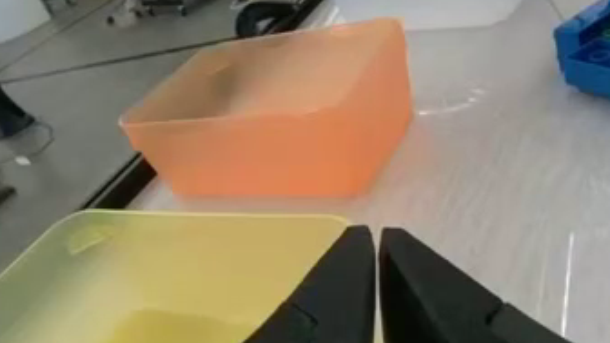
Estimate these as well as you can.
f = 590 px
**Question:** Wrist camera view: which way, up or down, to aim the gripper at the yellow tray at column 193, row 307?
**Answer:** Down, in the image.

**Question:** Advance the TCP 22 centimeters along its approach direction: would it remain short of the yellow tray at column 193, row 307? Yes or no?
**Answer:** No

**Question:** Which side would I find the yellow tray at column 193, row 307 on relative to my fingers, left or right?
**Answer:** Left!

